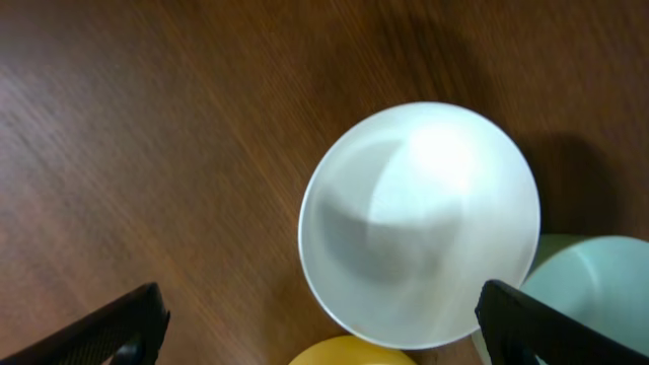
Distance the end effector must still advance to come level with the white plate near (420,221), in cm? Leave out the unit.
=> 9.8
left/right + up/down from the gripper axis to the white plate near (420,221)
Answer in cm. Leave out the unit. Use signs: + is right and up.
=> [5.8, -3.6]
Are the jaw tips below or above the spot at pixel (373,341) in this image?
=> Above.
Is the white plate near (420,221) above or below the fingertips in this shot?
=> Above.
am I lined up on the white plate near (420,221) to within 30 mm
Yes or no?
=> No.
